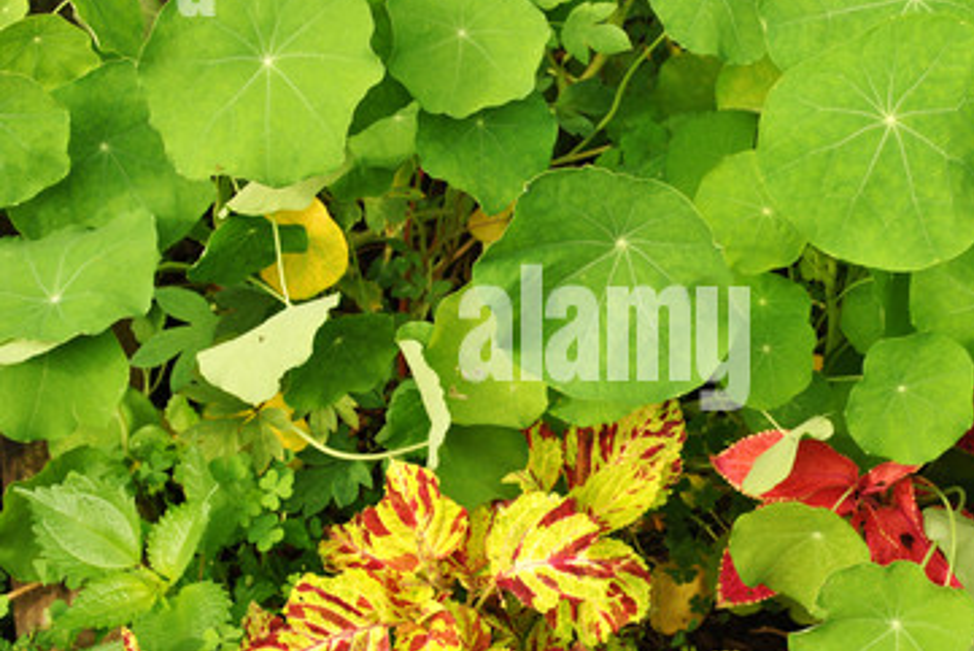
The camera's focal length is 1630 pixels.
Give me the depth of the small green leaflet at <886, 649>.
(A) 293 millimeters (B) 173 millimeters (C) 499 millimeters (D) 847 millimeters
C
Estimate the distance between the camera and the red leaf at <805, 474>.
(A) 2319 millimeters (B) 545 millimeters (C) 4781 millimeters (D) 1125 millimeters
B
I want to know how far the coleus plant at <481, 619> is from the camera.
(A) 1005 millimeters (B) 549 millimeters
B
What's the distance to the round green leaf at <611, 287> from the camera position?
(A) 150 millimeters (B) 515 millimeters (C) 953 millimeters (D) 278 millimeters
B
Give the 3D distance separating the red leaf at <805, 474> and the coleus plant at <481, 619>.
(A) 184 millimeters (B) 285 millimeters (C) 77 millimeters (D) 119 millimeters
D
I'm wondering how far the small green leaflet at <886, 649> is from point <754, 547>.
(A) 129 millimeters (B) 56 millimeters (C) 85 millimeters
B
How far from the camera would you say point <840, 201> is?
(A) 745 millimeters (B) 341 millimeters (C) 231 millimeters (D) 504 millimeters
D
